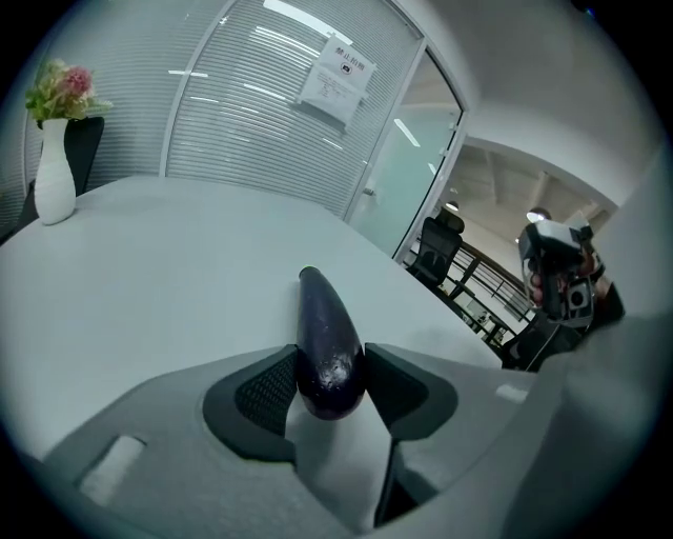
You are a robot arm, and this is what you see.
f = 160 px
depth check: the spot at pixel (250, 273) vs the spot at pixel (386, 164), which is farther
Format: JSON
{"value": "spot at pixel (386, 164)"}
Estimate the true distance between the spot at pixel (235, 174) and the spot at pixel (324, 158). (Unit: mm) No need to be exact. Format: JSON
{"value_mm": 495}
Say the depth of the spot at pixel (235, 174). (Unit: mm) No need to be exact. Format: JSON
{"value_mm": 638}
Compute the depth difference, the spot at pixel (324, 158) minus the spot at pixel (245, 336). (Unit: mm) No need to be exact. Format: JSON
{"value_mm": 672}
